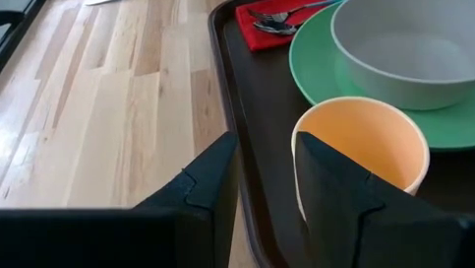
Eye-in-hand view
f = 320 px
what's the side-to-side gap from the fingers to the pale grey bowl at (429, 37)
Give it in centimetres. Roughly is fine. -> right: 21
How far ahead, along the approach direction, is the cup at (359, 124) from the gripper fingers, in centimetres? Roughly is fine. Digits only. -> 13
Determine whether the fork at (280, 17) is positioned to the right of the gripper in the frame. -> yes
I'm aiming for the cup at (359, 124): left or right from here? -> right
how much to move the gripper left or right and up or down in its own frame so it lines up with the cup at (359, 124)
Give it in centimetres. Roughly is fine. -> right: 8; down: 5
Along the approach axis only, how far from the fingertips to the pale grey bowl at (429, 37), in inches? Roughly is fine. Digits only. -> 11
